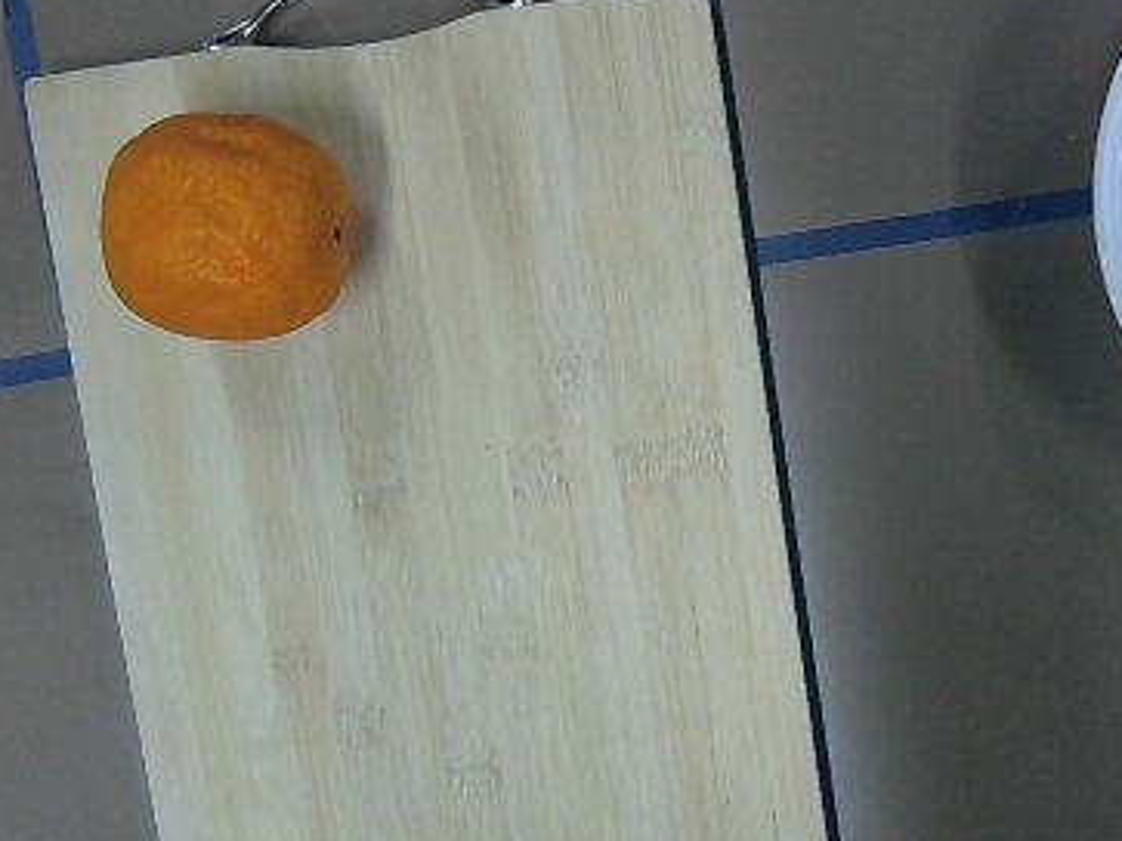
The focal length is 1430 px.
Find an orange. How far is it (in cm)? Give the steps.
Location: (227, 227)
Opposite edges: (223, 337), (234, 115)
Size in pixels = √((234 − 223)² + (337 − 115)²) = 222 px
True size ≈ 7.1 cm
Depth = focal length × true size ÷ size in pixels = 1430 × 7.1 ÷ 222 = 45.7 cm
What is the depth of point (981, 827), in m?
0.530
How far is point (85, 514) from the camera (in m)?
0.521
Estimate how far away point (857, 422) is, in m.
0.516
